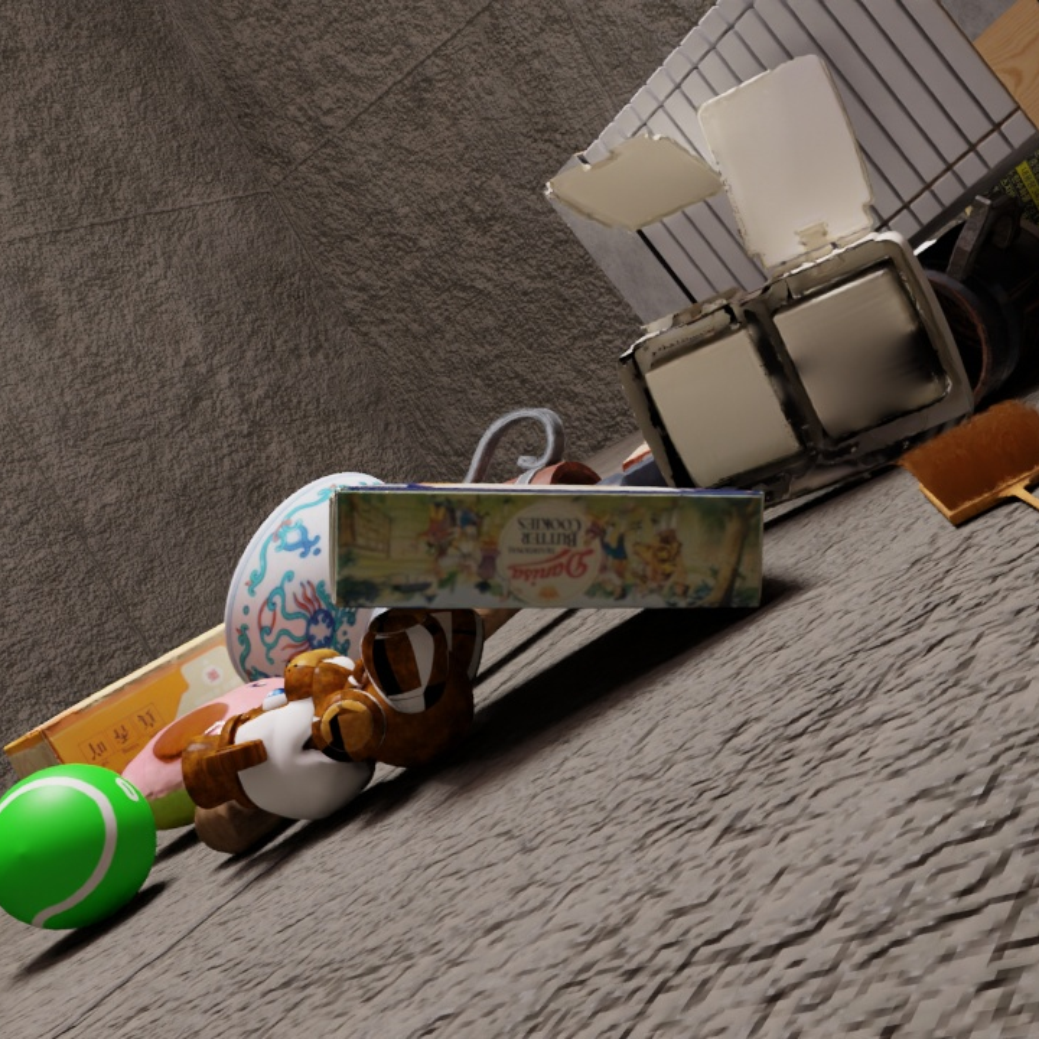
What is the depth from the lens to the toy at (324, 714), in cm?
48.8
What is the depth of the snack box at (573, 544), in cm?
50.1
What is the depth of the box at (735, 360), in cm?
60.3
